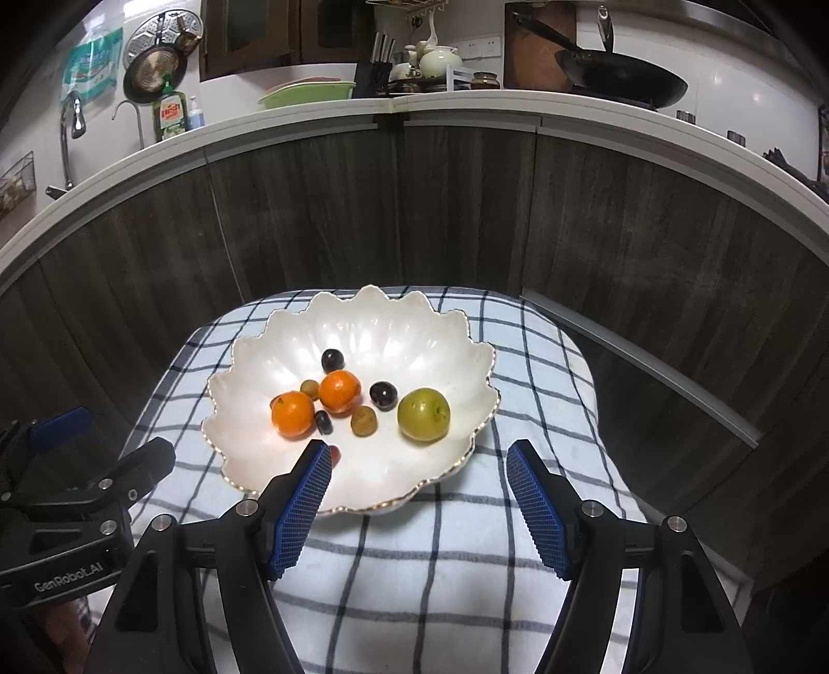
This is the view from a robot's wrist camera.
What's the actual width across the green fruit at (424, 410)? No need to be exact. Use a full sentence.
The estimated width of the green fruit at (424, 410) is 5cm.
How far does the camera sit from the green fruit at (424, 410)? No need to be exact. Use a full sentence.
Relative to the camera, the green fruit at (424, 410) sits at a depth of 27cm.
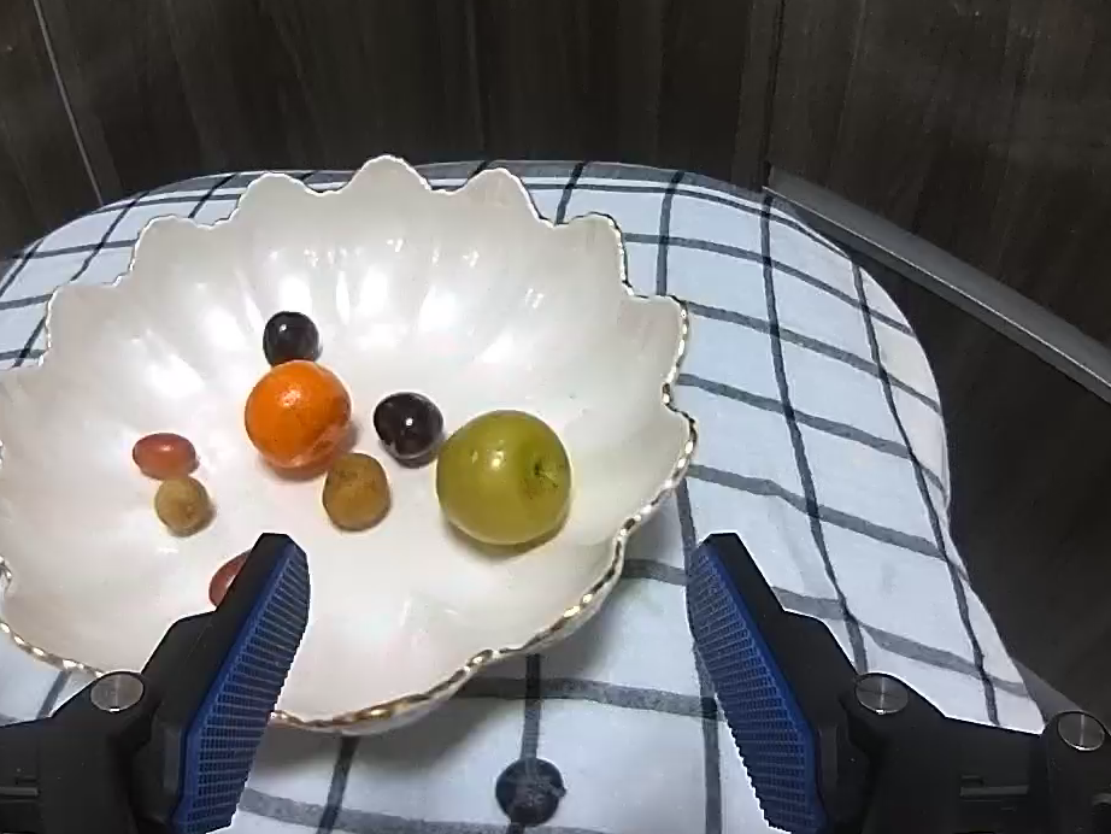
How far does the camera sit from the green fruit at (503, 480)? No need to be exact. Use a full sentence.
Relative to the camera, the green fruit at (503, 480) sits at a depth of 25cm.
